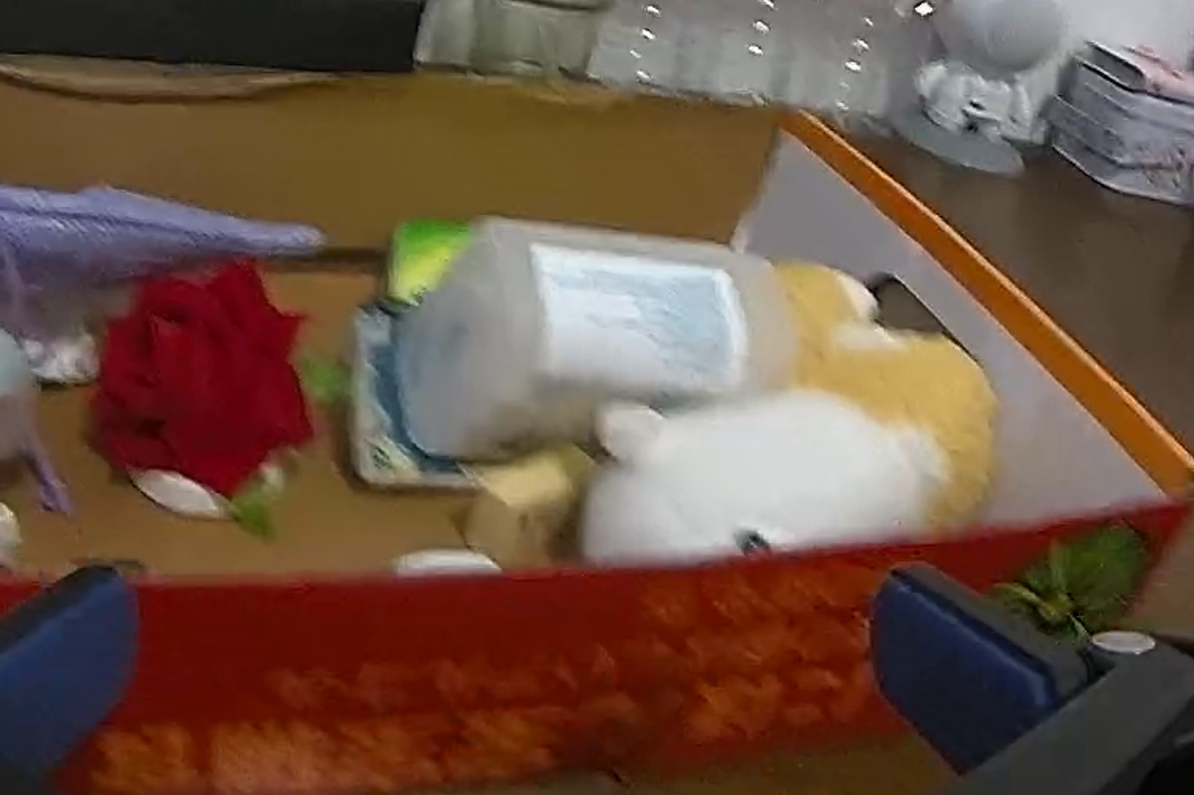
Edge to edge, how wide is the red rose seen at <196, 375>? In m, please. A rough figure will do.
0.05

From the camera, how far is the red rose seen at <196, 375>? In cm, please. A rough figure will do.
27

